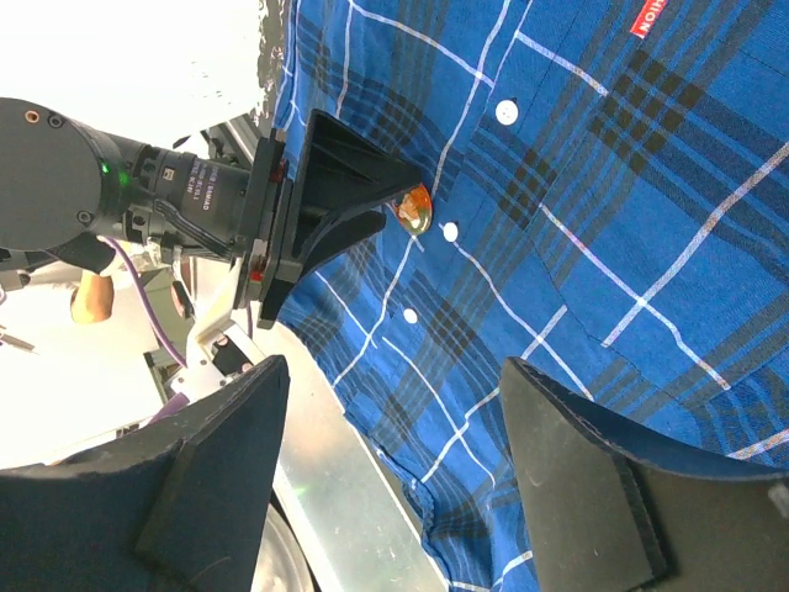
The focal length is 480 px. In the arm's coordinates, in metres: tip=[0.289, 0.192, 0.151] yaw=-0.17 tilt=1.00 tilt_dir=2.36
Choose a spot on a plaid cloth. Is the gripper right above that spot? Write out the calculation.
Plaid cloth: at (618, 258)
Where the gripper would land: (623, 276)
Gap right in the picture: about -0.004 m
Gap up in the picture: about 0.007 m
Picture right, in the arm's axes = (cos(yaw), sin(yaw)) = (cos(-0.17), sin(-0.17)) = (0.986, -0.169)
Picture up, in the arm's axes = (-sin(yaw), cos(yaw)) = (0.169, 0.986)
Move = gap right * picture right + gap up * picture up = -0.004 * (0.986, -0.169) + 0.007 * (0.169, 0.986) = (-0.003, 0.008) m
Goal = tip + move = (0.289, 0.192) + (-0.003, 0.008) = (0.286, 0.200) m
Length of the move = sqrt((-0.003)^2 + 0.008^2) = 0.009 m
Lined up (within 0.02 m)? 0.009 < 0.02, so yes
